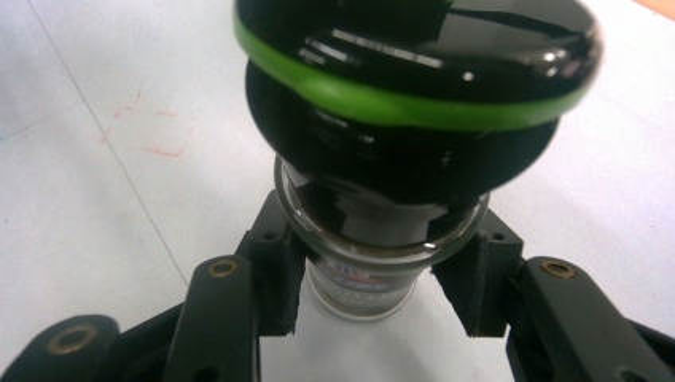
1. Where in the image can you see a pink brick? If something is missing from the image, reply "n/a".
n/a
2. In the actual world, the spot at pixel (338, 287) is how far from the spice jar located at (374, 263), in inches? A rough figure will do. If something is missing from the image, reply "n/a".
1 in
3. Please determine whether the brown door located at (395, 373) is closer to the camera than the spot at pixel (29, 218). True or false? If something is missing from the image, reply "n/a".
n/a
